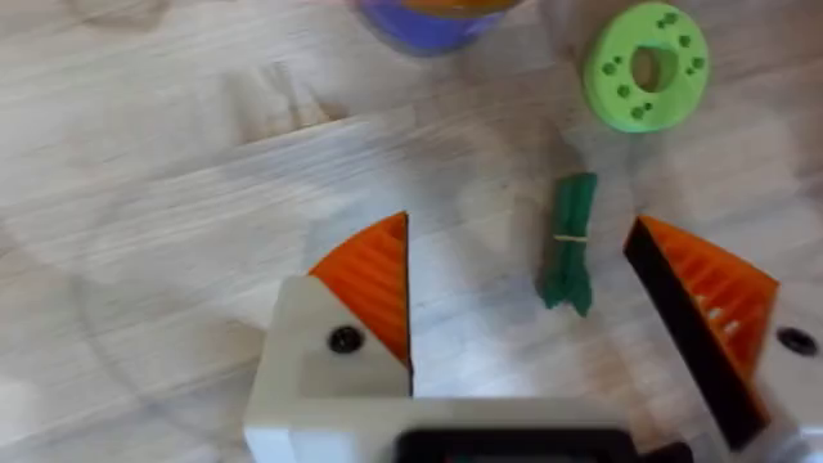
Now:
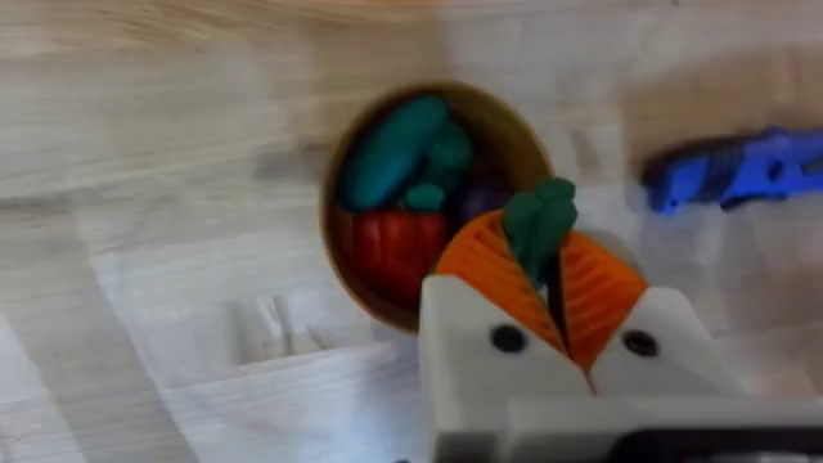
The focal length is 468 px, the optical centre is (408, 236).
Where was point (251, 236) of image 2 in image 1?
[234, 0]
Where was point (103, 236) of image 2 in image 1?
[63, 11]
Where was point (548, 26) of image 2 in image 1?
out of view
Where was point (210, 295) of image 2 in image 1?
[199, 69]
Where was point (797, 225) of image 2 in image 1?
out of view
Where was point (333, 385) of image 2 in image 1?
[350, 156]
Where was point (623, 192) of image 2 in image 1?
out of view
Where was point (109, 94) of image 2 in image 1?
out of view
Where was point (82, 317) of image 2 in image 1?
[58, 104]
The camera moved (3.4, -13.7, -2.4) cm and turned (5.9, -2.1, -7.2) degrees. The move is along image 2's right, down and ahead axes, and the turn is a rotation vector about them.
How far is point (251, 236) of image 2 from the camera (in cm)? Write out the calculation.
In image 1: (234, 0)
Lens distortion: small
Corrected for the turn = (234, 0) rotated by (-5.9, 2.1, 7.2) degrees = (287, 42)
Shift in y = 42 − 236 = -194 px
Pixels from centre = 42 − 236 = -194 px
Depth = (focal length × move down − pixels from centre × move ahead) / shift = (468 × (-13.7) − (-194) × (-2.4)) / (-194) = (-6411.6 − 465.6) / (-194) = -6877.2 / (-194) = 35.4 cm
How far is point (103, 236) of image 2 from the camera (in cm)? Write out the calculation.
In image 1: (63, 11)
Lens distortion: small
Corrected for the turn = (63, 11) rotated by (-5.9, 2.1, 7.2) degrees = (129, 35)
Shift in y = 35 − 236 = -201 px
Pixels from centre = 35 − 236 = -201 px
Depth = (focal length × move down − pixels from centre × move ahead) / shift = (468 × (-13.7) − (-201) × (-2.4)) / (-201) = (-6411.6 − 482.4) / (-201) = -6894 / (-201) = 34.3 cm
